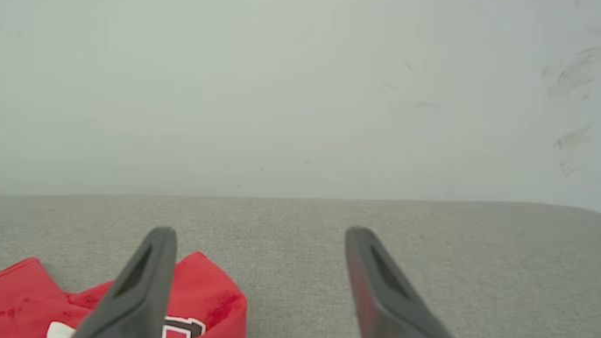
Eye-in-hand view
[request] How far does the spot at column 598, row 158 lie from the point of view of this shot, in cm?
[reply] 64.8 centimeters
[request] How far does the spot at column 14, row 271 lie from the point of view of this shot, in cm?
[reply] 32.4 centimeters
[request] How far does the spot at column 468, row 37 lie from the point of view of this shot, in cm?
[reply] 58.9 centimeters
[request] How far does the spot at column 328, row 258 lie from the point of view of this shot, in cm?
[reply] 38.1 centimeters
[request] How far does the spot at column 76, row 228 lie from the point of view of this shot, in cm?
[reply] 42.1 centimeters
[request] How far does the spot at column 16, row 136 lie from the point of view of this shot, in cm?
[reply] 64.5 centimeters
